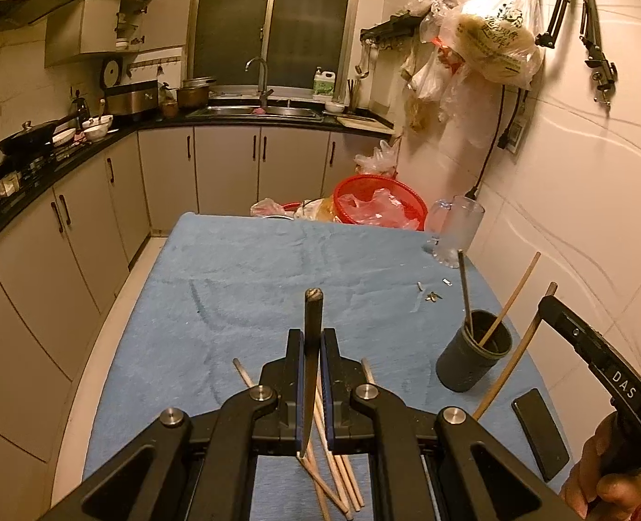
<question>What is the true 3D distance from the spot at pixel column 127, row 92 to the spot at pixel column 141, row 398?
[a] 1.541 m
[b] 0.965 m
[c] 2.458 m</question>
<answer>[a]</answer>
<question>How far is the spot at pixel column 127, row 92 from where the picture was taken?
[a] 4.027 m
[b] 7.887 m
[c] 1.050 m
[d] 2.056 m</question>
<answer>[c]</answer>
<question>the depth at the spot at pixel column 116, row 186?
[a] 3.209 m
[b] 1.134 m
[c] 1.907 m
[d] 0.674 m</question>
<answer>[b]</answer>
